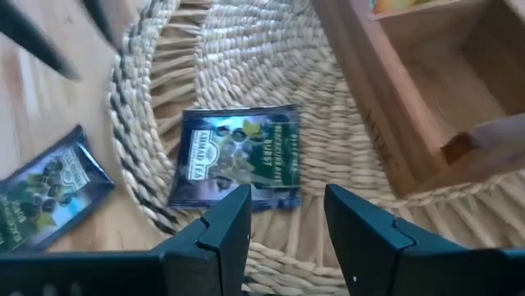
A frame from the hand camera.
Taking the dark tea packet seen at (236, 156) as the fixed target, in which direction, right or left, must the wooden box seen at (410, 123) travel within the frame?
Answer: Left
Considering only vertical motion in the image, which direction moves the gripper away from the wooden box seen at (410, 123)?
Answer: Down
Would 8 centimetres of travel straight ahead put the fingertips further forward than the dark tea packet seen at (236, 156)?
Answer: Yep
